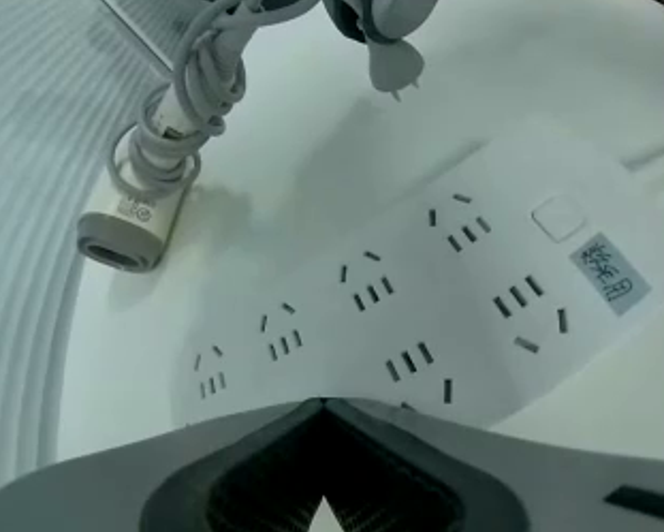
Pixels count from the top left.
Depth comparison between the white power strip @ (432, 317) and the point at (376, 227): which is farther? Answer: the point at (376, 227)
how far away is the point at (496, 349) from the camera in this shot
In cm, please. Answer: 9.3 cm
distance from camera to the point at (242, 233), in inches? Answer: 8.3 in
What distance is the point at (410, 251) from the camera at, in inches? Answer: 4.8 in
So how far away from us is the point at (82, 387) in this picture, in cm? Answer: 23.2 cm
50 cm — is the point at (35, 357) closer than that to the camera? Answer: yep
